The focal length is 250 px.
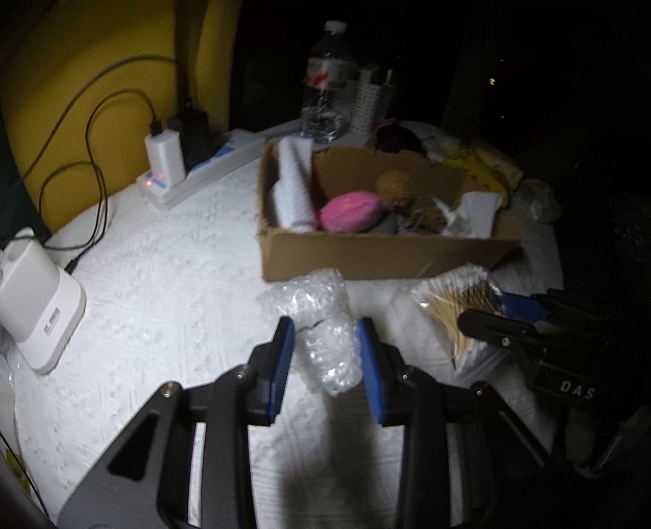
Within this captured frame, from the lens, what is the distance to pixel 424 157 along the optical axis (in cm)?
44.2

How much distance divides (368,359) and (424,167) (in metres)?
0.258

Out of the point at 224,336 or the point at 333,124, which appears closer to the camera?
the point at 224,336

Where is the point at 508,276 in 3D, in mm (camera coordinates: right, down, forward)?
(244, 18, 264)

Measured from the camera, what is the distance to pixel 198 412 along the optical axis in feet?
0.208

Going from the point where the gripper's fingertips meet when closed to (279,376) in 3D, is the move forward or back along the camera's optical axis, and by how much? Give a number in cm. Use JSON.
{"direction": "back", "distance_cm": 5.0}

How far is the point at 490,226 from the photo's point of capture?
0.738ft

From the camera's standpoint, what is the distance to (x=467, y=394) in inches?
2.57

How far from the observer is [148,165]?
10.04 inches

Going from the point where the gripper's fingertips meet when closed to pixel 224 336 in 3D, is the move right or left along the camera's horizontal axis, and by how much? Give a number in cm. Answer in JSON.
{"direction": "left", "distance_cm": 7.3}

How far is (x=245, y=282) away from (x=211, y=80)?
0.262 metres

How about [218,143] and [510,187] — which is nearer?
[218,143]

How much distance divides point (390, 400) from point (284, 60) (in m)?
0.602

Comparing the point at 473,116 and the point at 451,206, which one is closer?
the point at 451,206

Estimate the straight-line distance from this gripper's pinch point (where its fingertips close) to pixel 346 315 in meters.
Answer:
0.015

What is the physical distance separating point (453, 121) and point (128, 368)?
103.7 centimetres

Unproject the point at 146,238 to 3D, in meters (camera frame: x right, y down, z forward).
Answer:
(-0.183, -0.025, 0.210)

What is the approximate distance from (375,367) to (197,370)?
13.1 cm

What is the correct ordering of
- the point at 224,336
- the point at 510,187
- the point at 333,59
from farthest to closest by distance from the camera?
the point at 510,187
the point at 333,59
the point at 224,336

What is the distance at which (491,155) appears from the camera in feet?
1.287

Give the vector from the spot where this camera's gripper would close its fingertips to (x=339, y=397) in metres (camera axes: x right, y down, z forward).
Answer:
(0.011, 0.058, 0.023)

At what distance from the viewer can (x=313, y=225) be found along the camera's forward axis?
203 mm

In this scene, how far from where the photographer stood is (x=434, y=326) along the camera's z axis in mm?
168

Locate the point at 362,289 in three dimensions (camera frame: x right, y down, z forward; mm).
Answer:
(34, 24, 218)

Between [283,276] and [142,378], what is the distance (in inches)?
5.54

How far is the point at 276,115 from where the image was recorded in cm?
47.3

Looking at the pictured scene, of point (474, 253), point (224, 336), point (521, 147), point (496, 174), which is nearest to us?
point (224, 336)
